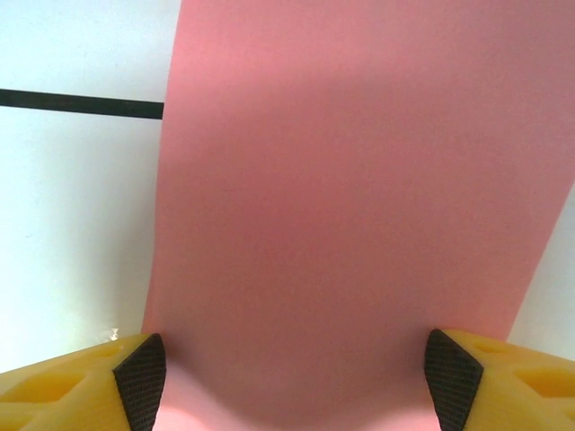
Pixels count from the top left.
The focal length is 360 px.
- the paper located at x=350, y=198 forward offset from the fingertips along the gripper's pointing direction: 1 cm
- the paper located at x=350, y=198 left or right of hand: right
